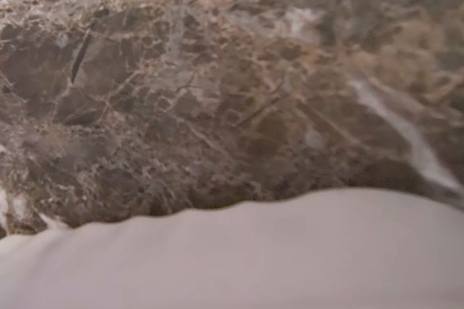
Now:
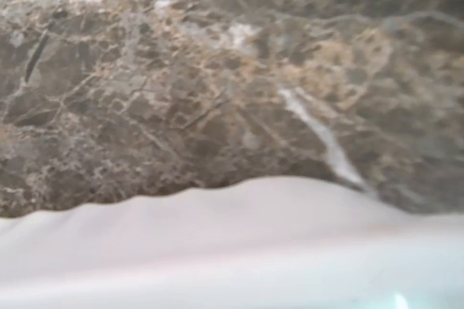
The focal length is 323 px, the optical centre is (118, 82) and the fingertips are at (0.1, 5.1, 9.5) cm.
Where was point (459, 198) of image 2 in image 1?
out of view
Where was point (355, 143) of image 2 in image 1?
[450, 141]
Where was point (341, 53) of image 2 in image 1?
[428, 34]
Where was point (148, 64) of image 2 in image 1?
[194, 59]
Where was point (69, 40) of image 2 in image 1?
[112, 38]
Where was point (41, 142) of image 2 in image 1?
[89, 141]
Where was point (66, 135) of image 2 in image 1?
[113, 134]
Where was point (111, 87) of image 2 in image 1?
[156, 84]
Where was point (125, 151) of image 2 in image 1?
[173, 150]
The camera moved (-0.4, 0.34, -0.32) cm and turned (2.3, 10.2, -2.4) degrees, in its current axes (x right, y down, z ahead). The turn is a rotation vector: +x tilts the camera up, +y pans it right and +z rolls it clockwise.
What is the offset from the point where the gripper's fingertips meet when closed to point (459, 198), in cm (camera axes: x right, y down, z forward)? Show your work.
Match in image 1: out of view, so can't triangulate
Estimated depth ≈ 9.0 cm
Right of the camera ≈ 9.5 cm
Down from the camera ≈ 3.0 cm
From the fingertips = (right, down, depth) - fingertips = (9.5, 3.0, 9.0) - (0.1, 5.1, 9.5) = (9.4, -2.1, -0.5) cm
Between the fingers? no
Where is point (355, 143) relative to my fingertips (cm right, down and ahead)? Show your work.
Match in image 1: (450, 141)
Lens distortion: small, but non-square pixels can throw off triangulation
Estimated depth ≈ 9.4 cm
Right of the camera = (x - centre x) · depth / focal length = (355 - 118) · 9.4 / 323 = 6.9 cm
Down from the camera = (y - centre y) · depth / focal length = (143 - 82) · 9.4 / 323 = 1.8 cm
From the fingertips = (right, down, depth) - fingertips = (6.9, 1.8, 9.4) - (0.1, 5.1, 9.5) = (6.8, -3.3, -0.1) cm
Between the fingers? no
